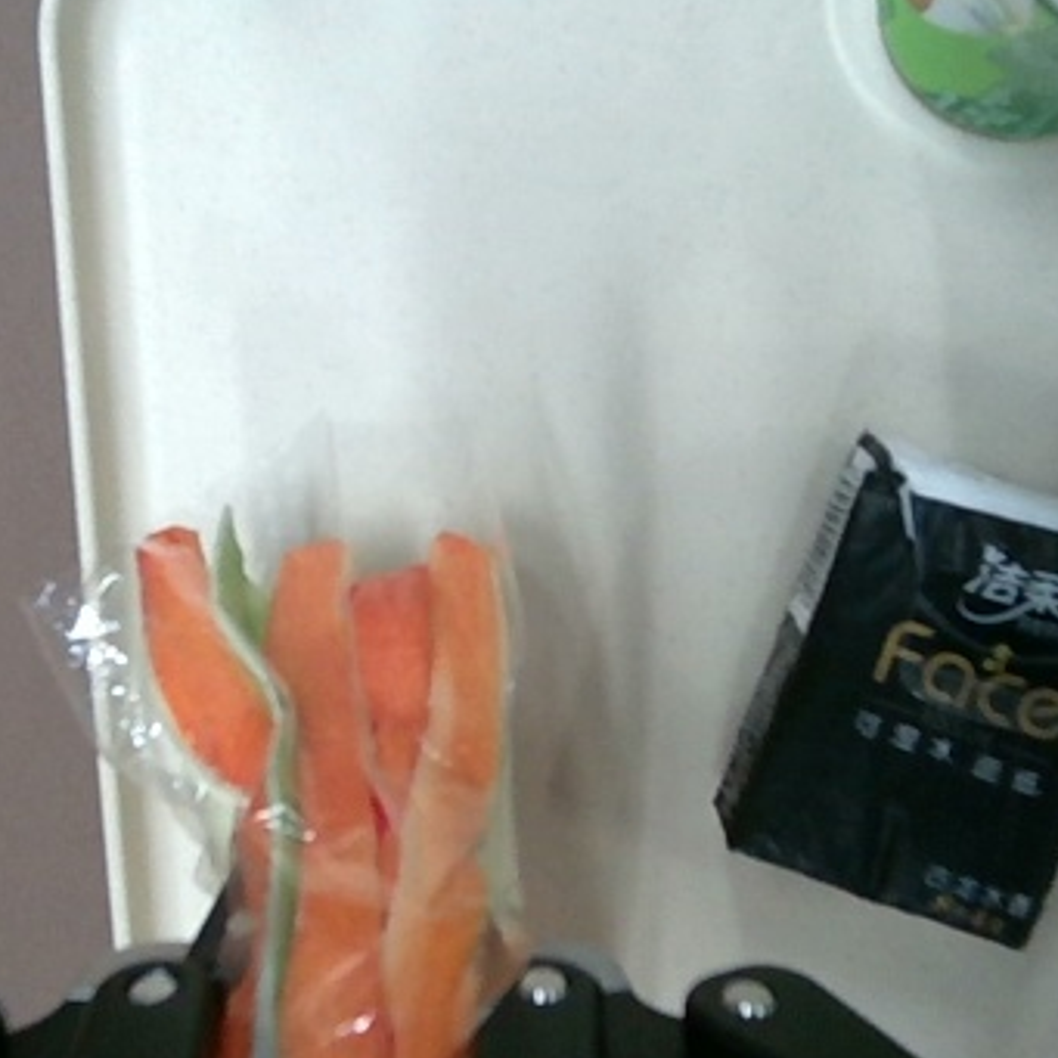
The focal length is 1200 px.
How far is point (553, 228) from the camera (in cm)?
21.5
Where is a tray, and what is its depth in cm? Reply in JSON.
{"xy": [501, 116], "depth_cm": 21.4}
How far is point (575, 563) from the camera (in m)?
0.22
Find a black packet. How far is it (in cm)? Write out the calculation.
Location: (975, 618)
Opposite edges: (873, 897), (1030, 495)
Size in pixels = √((1030 - 873)² + (897 - 495)²) = 432 px
Actual size ≈ 7.0 cm
Depth = focal length · actual size / size in pixels = 1200 · 7.0 / 432 = 19.4 cm
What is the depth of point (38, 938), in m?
0.25
